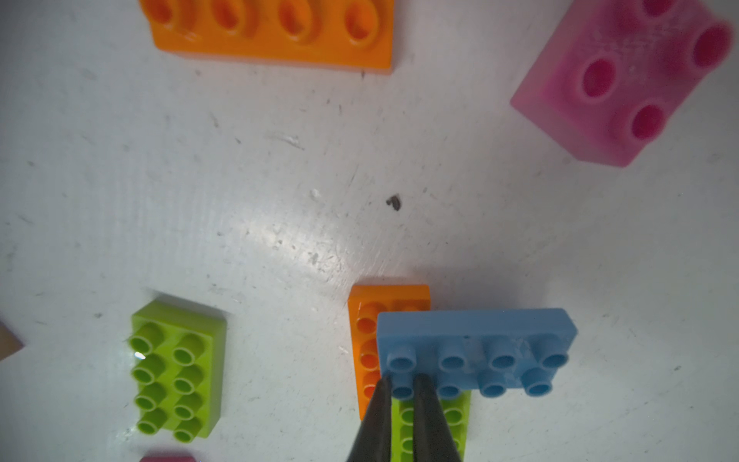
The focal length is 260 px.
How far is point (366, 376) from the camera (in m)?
0.111
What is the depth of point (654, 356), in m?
0.117
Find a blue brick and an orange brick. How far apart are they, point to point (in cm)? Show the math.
Blue brick: at (491, 352), depth ≈ 9.0 cm
Orange brick: at (324, 32), depth ≈ 6.9 cm
Gap across the image ≈ 10.3 cm
Depth gap = 9.0 - 6.9 = 2.1 cm
Total distance = √(gap across the image² + depth gap²) = √(10.3² + 2.1²) = 10.5 cm
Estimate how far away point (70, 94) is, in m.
0.083
